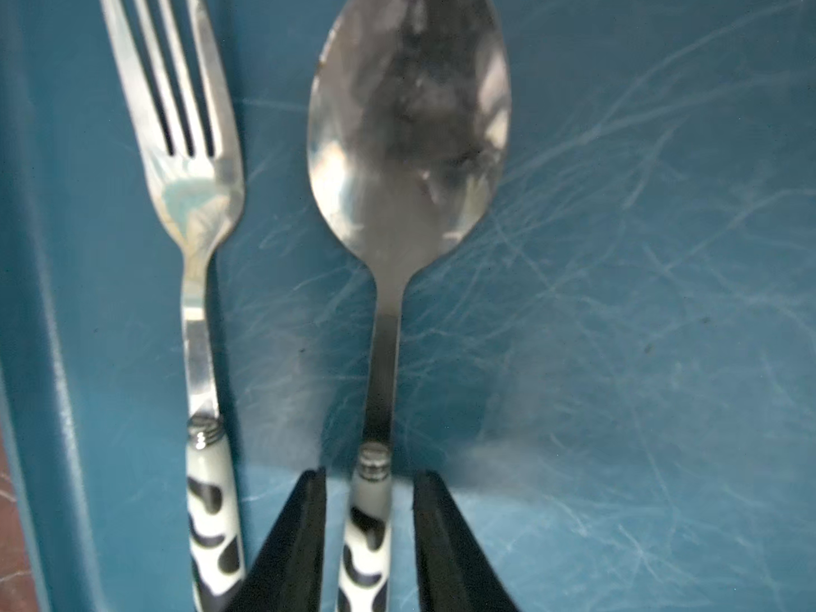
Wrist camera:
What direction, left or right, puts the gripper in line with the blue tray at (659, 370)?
Right.

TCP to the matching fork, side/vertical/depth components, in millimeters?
40 mm to the left / 71 mm up / 22 mm forward.

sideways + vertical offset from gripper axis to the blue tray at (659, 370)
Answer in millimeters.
67 mm to the right / 30 mm up.

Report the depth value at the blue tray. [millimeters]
About 88 mm.

